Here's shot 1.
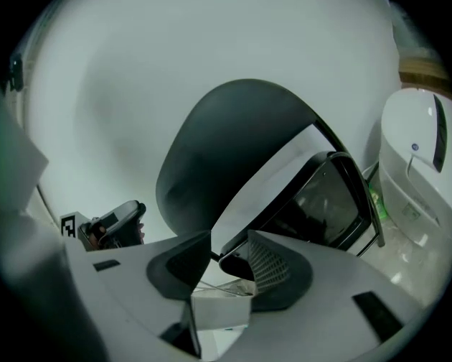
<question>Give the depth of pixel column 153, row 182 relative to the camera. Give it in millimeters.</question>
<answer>276 mm.</answer>
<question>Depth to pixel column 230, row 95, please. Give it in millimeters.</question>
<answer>162 mm.</answer>
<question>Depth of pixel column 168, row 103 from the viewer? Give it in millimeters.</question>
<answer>192 mm.</answer>
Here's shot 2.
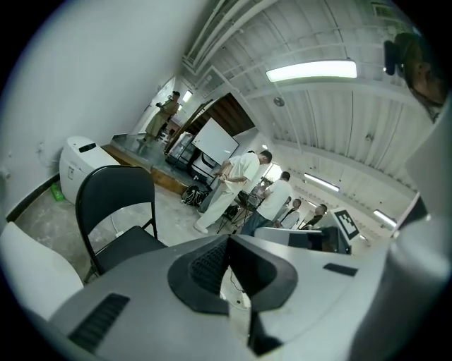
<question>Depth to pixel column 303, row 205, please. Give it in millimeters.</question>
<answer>4429 mm.</answer>
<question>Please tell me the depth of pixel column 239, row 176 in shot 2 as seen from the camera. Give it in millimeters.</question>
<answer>1638 mm.</answer>
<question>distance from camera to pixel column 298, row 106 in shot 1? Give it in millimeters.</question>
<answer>147 mm.</answer>
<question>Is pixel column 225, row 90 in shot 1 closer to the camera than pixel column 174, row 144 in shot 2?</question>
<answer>Yep.</answer>
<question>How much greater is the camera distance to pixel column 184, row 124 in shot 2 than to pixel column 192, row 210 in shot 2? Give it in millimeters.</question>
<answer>1353 mm.</answer>
